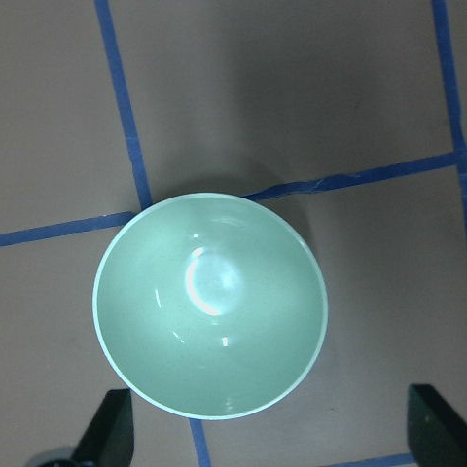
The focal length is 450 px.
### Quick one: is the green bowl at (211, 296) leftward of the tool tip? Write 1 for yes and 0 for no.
1

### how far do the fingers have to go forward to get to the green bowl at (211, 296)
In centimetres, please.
About 16.7 centimetres.

